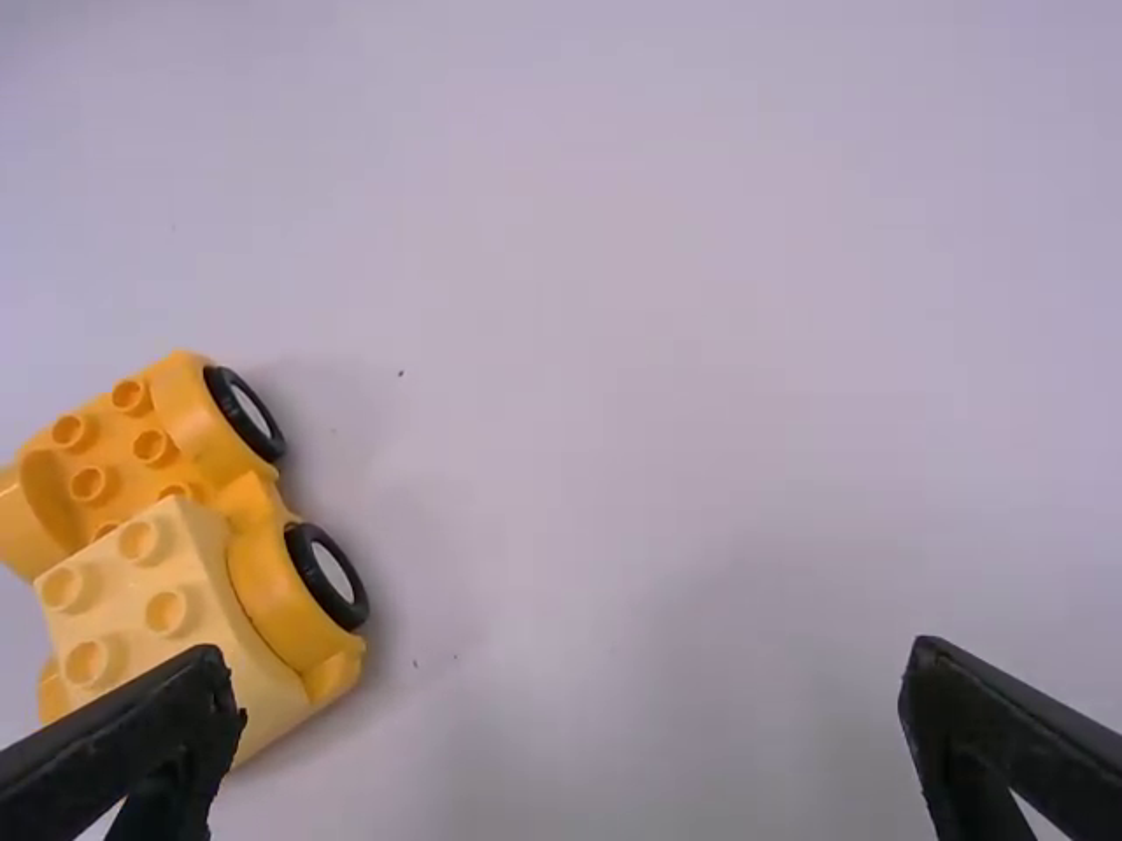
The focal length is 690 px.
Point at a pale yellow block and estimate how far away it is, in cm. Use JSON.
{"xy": [146, 594], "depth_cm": 13.0}
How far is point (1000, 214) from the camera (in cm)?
18.3
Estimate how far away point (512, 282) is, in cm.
19.2
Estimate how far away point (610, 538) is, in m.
0.164
